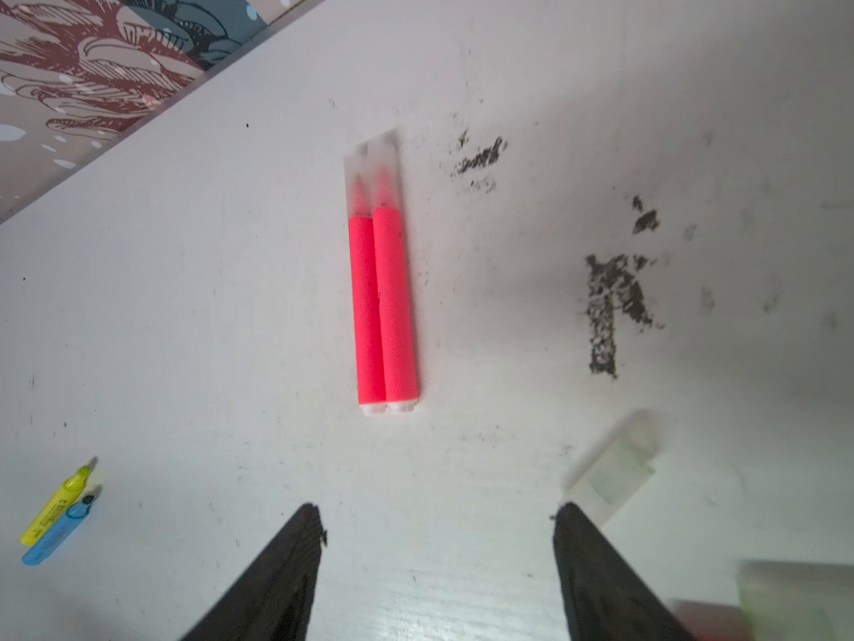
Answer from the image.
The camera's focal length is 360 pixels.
The lateral and vertical move bringing the gripper in line with the blue pen at pixel (64, 526) is 321 mm to the left and 205 mm down.
Measured along the approach axis, the fingertips are short of the blue pen at pixel (64, 526) by 142 mm.
